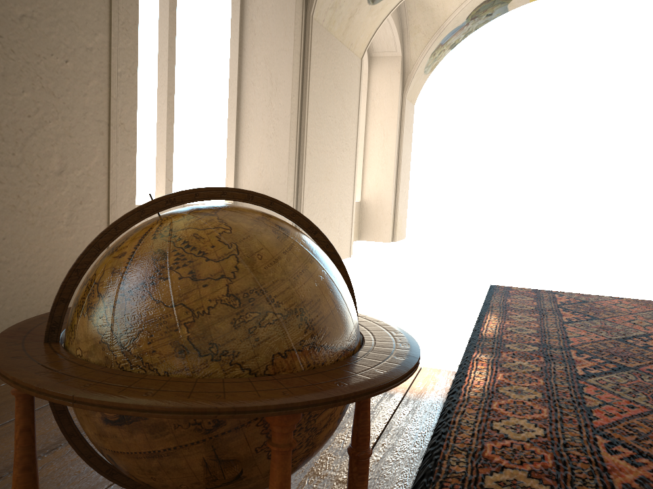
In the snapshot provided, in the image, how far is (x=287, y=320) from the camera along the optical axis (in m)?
1.50

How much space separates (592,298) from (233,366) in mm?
8479

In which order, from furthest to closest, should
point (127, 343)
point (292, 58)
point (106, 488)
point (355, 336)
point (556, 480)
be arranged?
point (292, 58) → point (556, 480) → point (106, 488) → point (355, 336) → point (127, 343)

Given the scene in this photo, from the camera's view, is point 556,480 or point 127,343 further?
point 556,480

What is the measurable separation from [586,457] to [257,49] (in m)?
7.79

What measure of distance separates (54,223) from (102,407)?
12.3 feet

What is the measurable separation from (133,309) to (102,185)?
12.9 ft

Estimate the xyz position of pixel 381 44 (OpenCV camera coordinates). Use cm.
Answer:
(150, -552, 1622)

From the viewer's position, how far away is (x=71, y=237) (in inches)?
187

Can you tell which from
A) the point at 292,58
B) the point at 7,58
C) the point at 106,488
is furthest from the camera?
the point at 292,58

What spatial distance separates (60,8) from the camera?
4.47 meters

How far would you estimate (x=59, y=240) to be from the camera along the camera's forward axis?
4.63 m

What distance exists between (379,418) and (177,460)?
2457 millimetres

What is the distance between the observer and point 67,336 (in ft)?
5.30

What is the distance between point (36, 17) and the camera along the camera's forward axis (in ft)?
14.0

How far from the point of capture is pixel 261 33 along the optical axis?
363 inches

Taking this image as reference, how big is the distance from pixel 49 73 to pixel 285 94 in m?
5.07

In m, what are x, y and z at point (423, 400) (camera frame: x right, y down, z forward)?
(0.68, 1.11, 4.11)

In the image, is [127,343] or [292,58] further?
[292,58]

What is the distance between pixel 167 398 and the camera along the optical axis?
4.12ft

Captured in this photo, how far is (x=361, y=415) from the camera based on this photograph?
211 cm

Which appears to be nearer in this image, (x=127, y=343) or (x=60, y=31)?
(x=127, y=343)

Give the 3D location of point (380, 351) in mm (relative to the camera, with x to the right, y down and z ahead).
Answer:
(159, 318, 1719)
